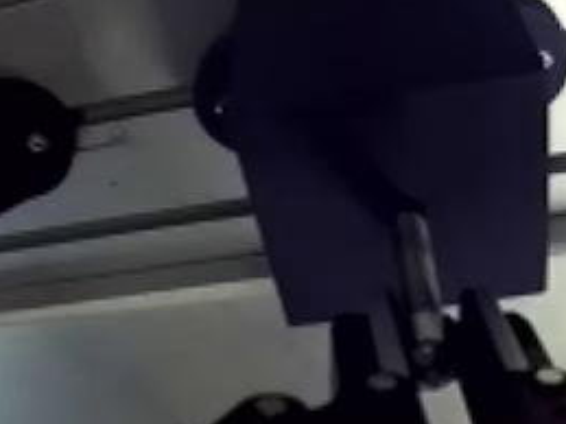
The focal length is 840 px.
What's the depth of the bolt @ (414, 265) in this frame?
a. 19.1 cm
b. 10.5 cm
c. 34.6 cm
a. 19.1 cm

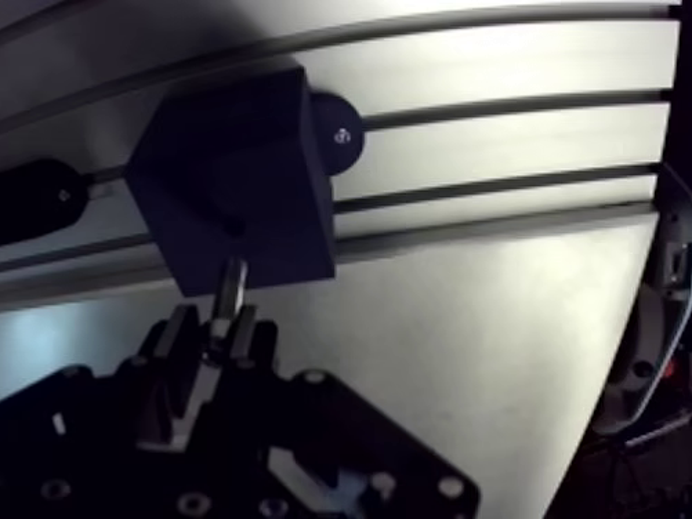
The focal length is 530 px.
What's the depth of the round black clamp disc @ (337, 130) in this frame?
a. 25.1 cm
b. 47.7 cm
a. 25.1 cm

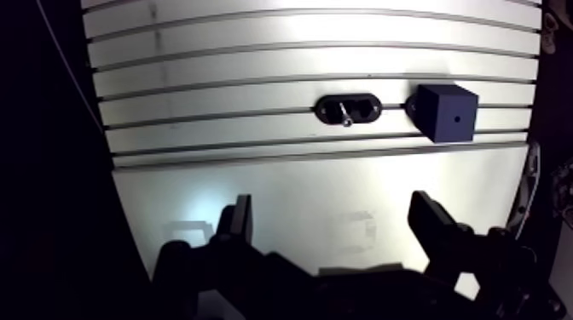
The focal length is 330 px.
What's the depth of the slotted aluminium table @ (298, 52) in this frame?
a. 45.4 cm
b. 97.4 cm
a. 45.4 cm

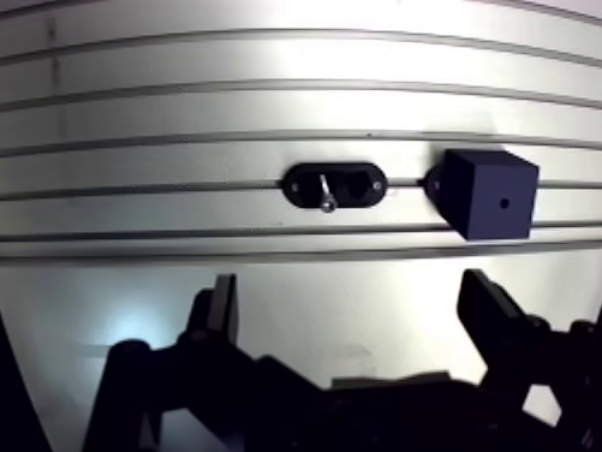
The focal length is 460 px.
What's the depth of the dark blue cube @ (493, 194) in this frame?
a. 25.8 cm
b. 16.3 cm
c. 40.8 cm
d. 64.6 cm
c. 40.8 cm

